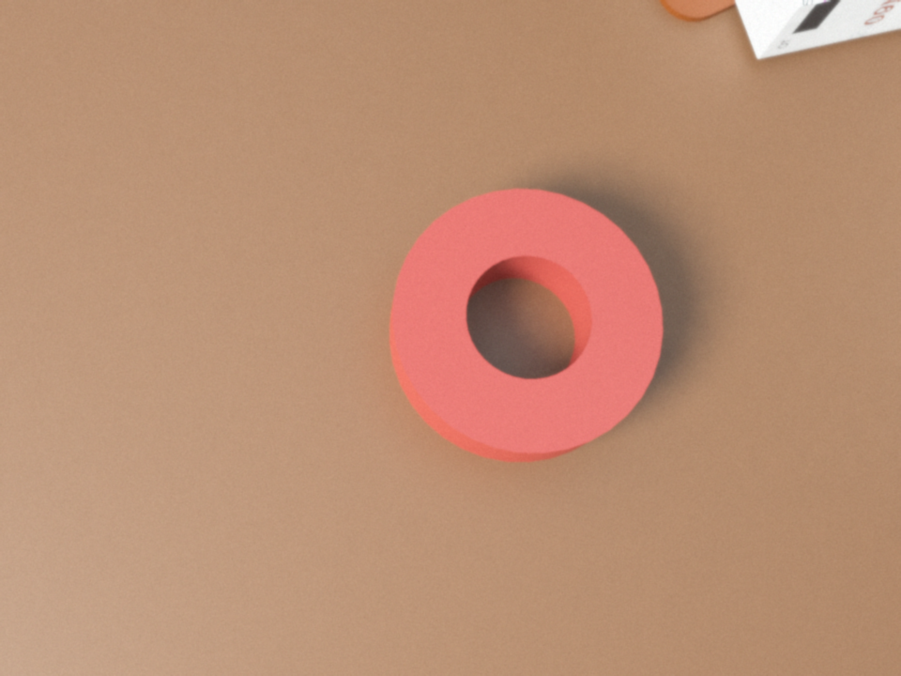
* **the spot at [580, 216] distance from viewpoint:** 24.8 centimetres
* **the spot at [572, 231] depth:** 24.7 centimetres
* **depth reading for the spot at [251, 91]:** 26.8 centimetres
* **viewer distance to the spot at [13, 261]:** 25.0 centimetres
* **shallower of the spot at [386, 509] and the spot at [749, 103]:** the spot at [386, 509]
